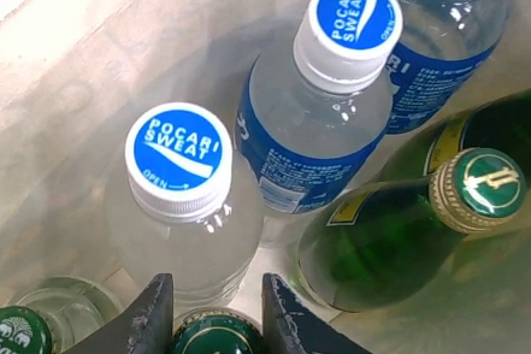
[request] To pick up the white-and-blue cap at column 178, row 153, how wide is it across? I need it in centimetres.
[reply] 2.8 centimetres
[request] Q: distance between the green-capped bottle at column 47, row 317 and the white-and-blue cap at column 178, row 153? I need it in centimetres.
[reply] 8.1 centimetres
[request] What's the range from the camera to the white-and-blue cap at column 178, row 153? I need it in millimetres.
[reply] 126 millimetres
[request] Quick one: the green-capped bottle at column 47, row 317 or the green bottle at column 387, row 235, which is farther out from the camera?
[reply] the green bottle
